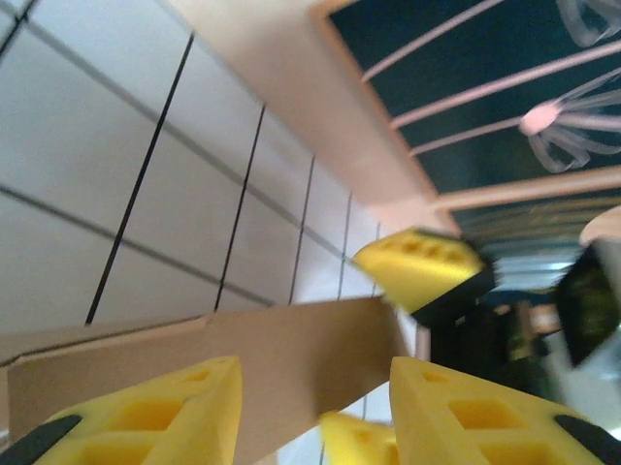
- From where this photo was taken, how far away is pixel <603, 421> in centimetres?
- 18.4cm
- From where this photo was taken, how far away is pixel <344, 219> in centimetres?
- 53.7cm
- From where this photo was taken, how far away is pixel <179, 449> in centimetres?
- 5.6cm
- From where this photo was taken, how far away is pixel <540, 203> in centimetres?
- 51.3cm
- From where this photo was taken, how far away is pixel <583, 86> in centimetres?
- 33.4cm
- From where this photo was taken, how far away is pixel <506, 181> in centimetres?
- 47.9cm
